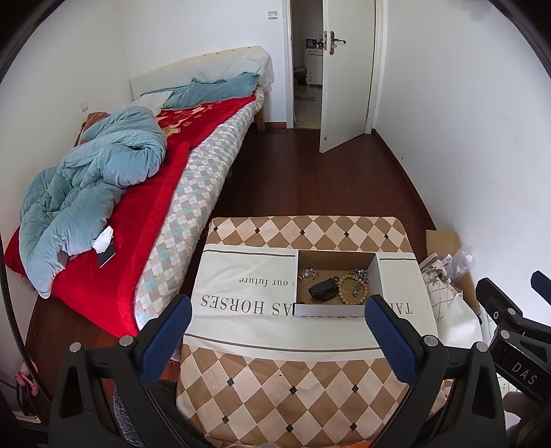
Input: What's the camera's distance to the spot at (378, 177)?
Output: 147.1 centimetres
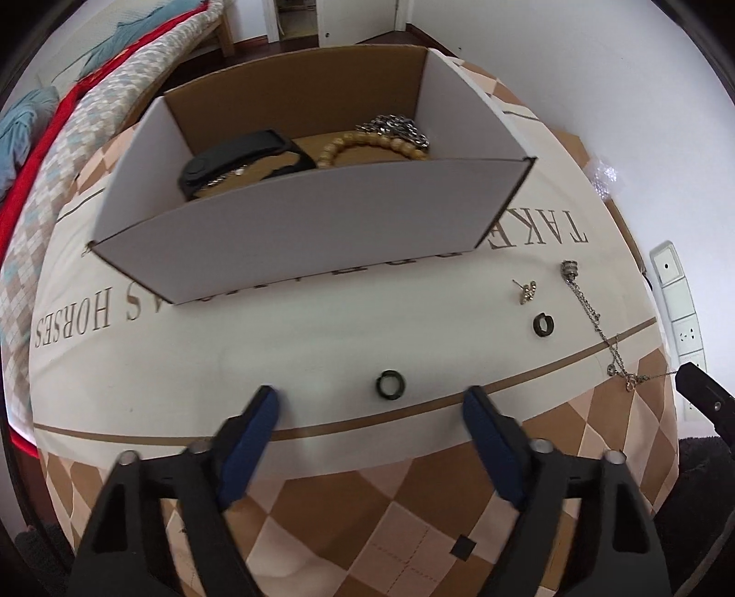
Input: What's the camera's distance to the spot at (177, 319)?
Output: 13.0 centimetres
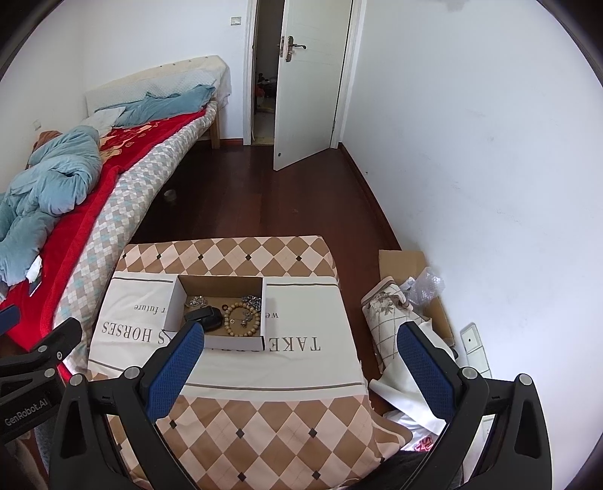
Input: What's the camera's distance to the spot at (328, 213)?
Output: 142.1 centimetres
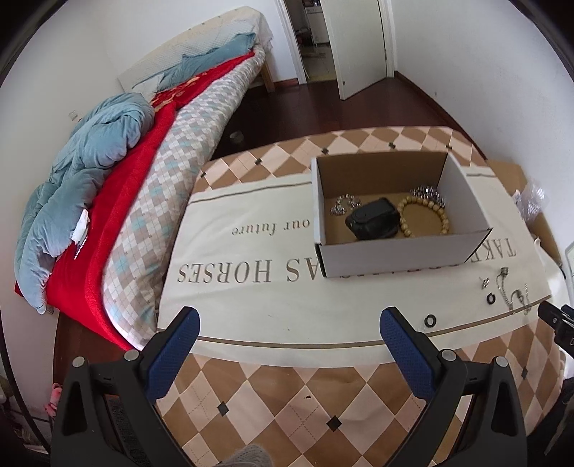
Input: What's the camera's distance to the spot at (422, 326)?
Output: 18.4 centimetres
